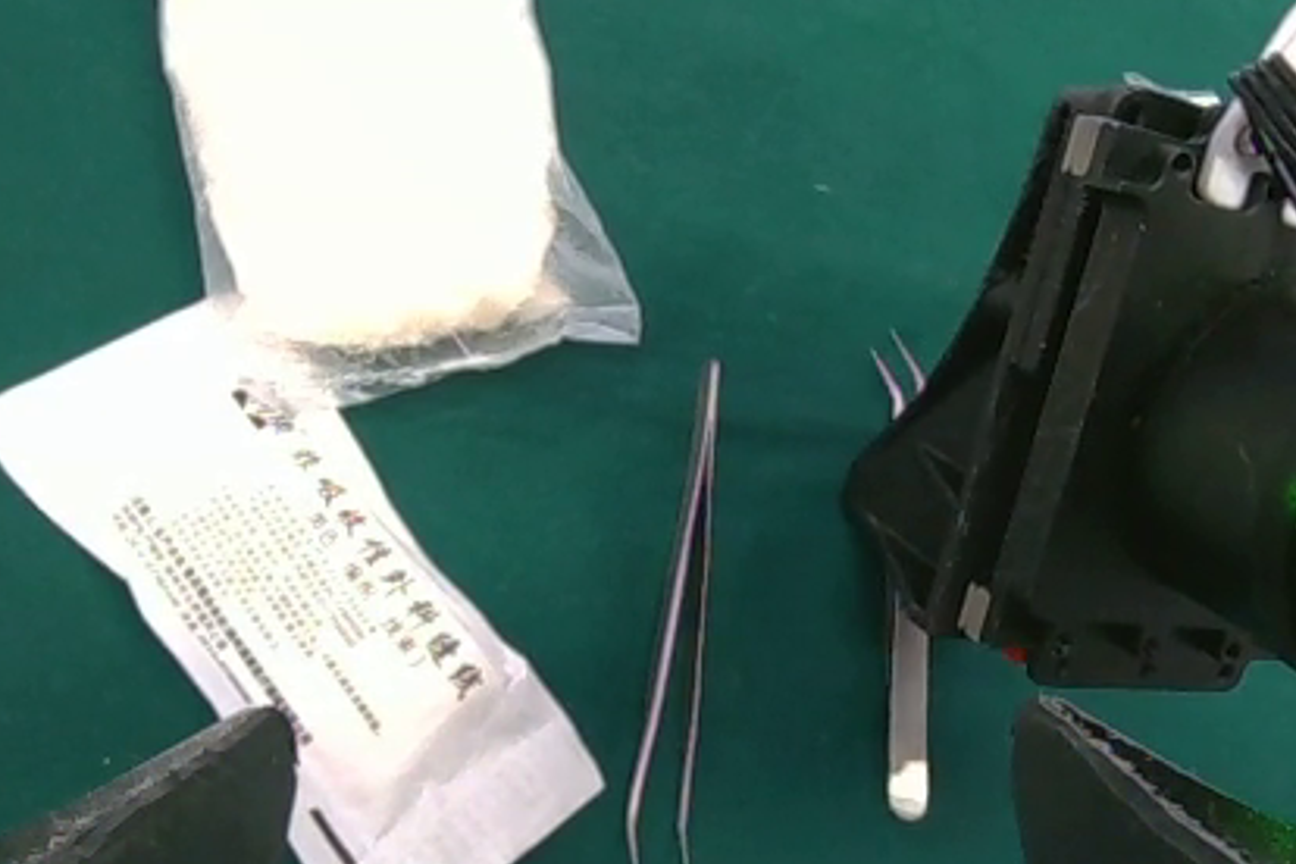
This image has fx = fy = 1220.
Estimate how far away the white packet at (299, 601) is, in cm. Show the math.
Real span ≈ 4.8 cm
Edge pixels: (194, 679), (401, 527)
Span in pixels = √((401 − 194)² + (679 − 527)²) = 257 px
Depth = focal length × real span / span in pixels = 1220 × 4.8 / 257 = 22.8 cm
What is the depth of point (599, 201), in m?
0.302
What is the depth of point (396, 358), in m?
0.253
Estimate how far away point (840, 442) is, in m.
0.305
